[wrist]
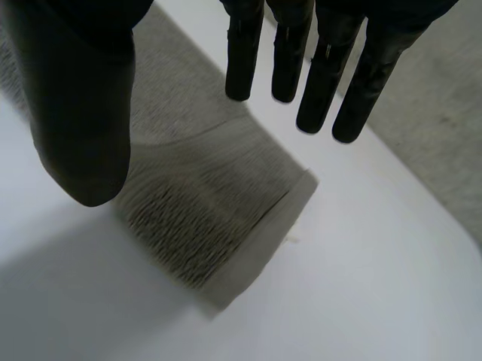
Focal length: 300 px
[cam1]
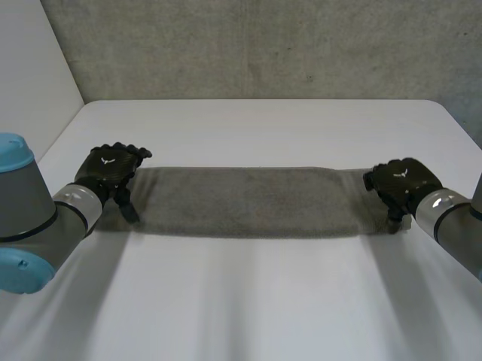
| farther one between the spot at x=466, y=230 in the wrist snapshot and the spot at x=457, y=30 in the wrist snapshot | the spot at x=466, y=230 in the wrist snapshot |
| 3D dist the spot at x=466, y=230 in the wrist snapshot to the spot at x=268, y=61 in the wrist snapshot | 51.2 cm |
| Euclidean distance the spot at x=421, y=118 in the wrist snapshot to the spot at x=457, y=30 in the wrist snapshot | 15.2 cm |
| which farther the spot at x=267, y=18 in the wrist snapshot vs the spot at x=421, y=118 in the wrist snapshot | the spot at x=267, y=18 in the wrist snapshot |
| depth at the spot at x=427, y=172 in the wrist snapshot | 59.0 cm |
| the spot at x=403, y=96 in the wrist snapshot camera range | 56.8 cm |
